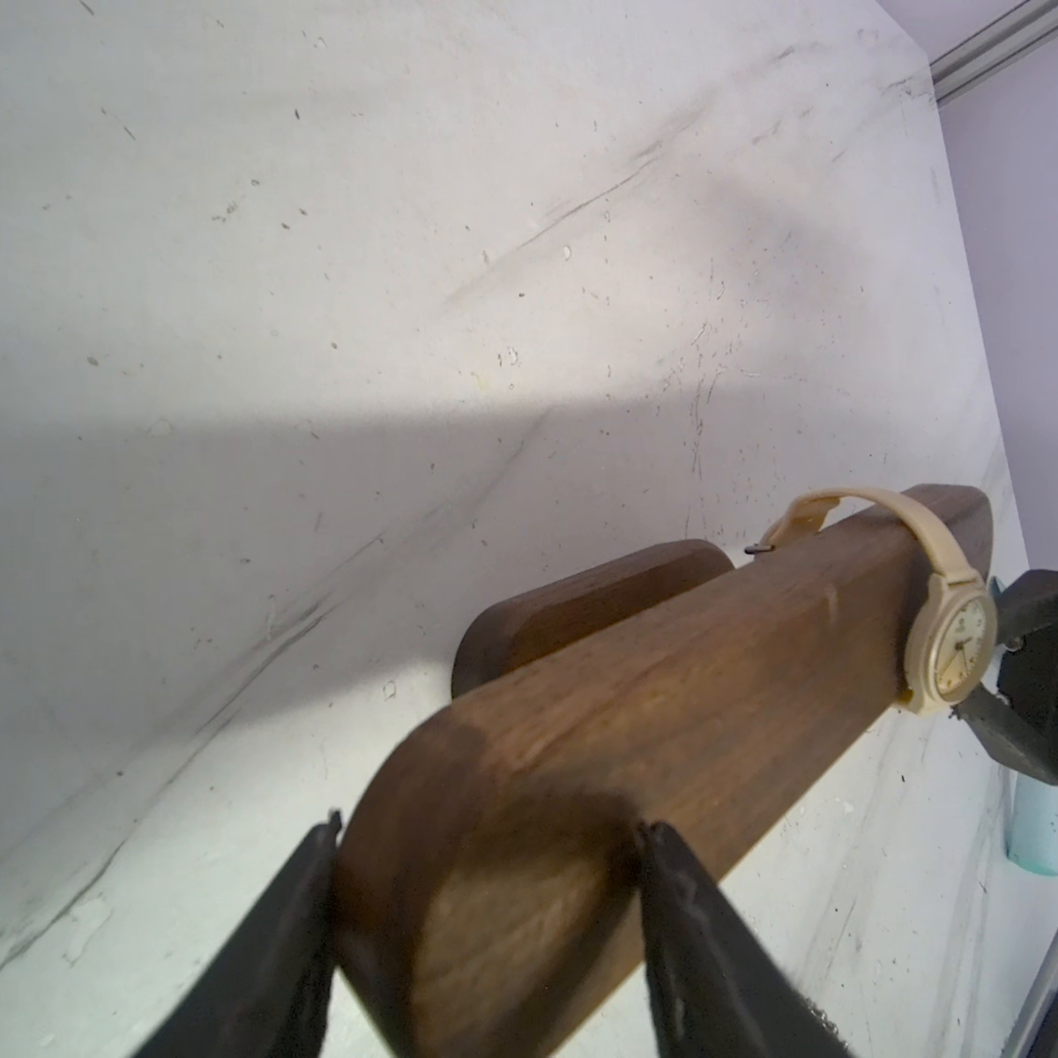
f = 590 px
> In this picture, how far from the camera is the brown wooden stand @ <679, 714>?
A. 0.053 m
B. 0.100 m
B
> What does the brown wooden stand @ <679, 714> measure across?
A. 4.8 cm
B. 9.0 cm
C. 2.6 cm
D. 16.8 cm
B
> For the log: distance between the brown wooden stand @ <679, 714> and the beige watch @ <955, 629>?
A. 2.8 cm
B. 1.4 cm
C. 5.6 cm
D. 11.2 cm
D
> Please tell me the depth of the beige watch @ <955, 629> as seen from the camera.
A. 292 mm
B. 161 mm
B
